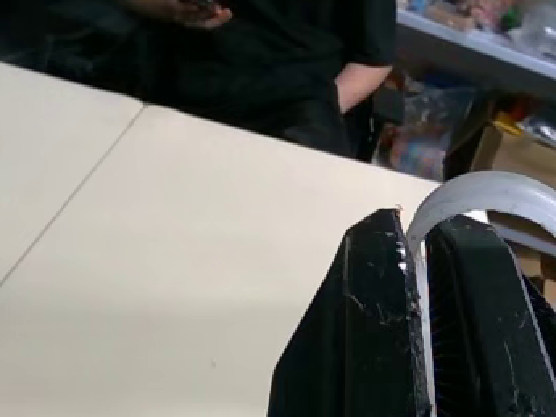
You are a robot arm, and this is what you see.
> Work out how far the spot at <311, 34> is from the camera's viewpoint.
118.1 centimeters
> how far away is the spot at <473, 18> from the camera in this shot
153.6 centimeters
> How far is the spot at <81, 192> from me, looking through this camera?
55.9 centimeters
> Please verify whether the lens is less than 200 centimeters from the spot at <355, 66>. Reply YES or NO.
YES
> Find the distance between the spot at <492, 153> and the camera.
157.7 centimeters
> depth from camera for the spot at <545, 361>
6.4 centimeters
